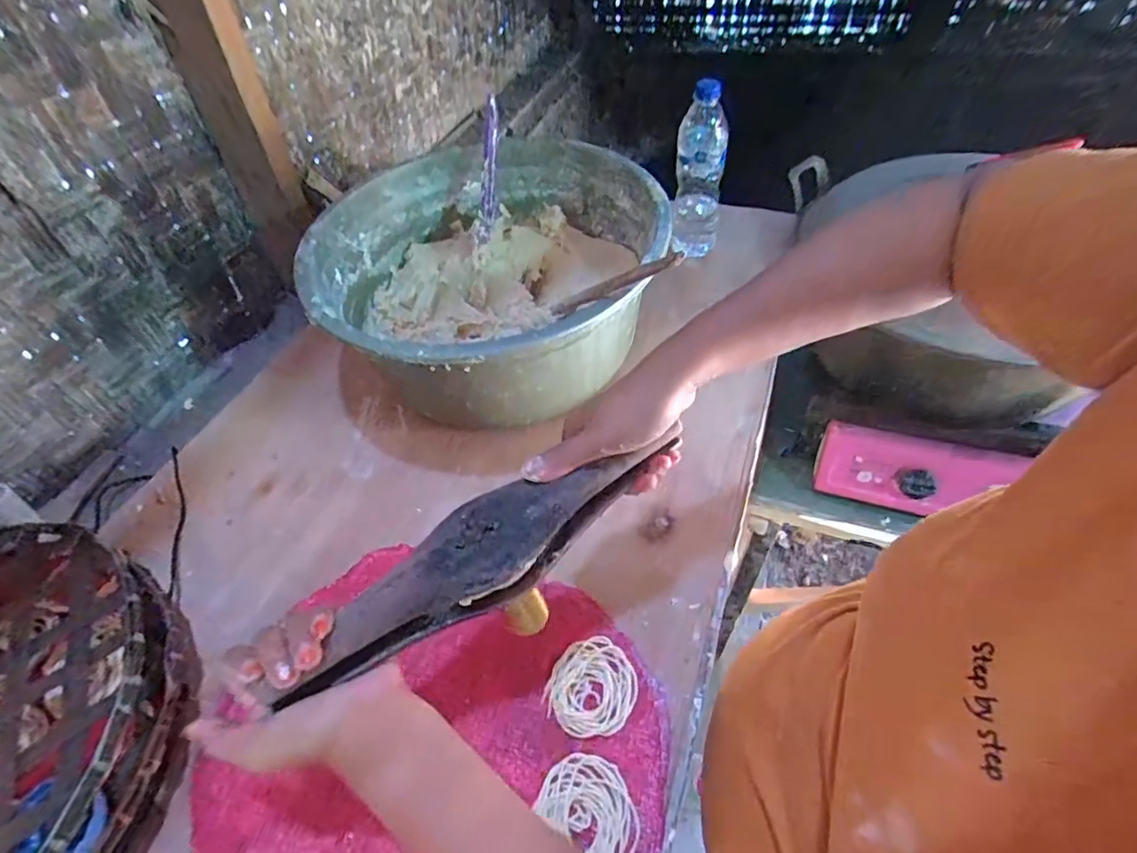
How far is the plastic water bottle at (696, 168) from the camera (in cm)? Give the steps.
Endpoints: (706, 77), (696, 258)
Real size ≈ 24.4 cm
Apparent size = √((706 - 696)² + (258 - 77)²) = 181 px
Focal length ≈ 560 px
Depth = focal length · real size / apparent size = 560 · 24.4 / 181 = 75.5 cm
